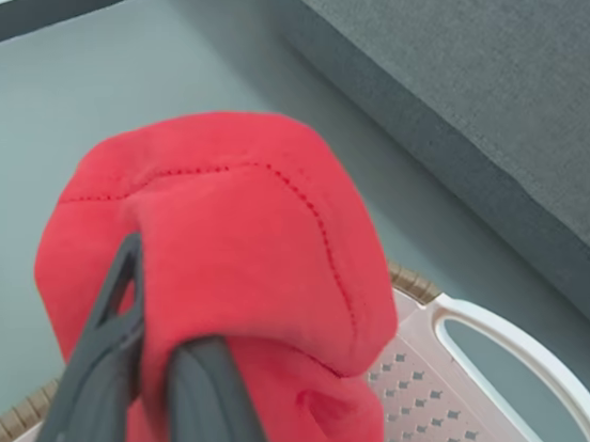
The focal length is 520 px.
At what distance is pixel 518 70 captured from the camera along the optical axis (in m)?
0.36

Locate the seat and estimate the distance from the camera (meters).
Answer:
(581,37), 0.329 meters

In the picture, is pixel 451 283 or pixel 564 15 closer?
pixel 564 15

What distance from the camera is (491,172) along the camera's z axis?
1.338 ft

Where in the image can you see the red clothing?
(241, 230)

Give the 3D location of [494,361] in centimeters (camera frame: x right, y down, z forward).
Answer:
(14.6, 10.6, 44.0)

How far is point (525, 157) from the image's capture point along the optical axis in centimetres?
38.3

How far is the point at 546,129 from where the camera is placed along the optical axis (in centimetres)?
36.5

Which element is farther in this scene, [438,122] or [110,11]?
[110,11]

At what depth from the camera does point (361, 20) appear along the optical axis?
0.41 meters

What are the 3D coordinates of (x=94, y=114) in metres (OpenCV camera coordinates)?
(-0.175, -0.097, 0.434)

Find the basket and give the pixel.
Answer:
[529, 422]

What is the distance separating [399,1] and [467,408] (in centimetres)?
26.4

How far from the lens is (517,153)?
38.4 centimetres

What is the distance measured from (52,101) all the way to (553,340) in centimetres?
45.6

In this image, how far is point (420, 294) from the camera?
275mm

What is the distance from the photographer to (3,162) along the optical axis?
378 mm

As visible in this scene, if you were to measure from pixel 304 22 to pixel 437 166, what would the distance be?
16.3 cm

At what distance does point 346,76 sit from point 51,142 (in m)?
0.26

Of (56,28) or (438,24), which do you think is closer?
(438,24)
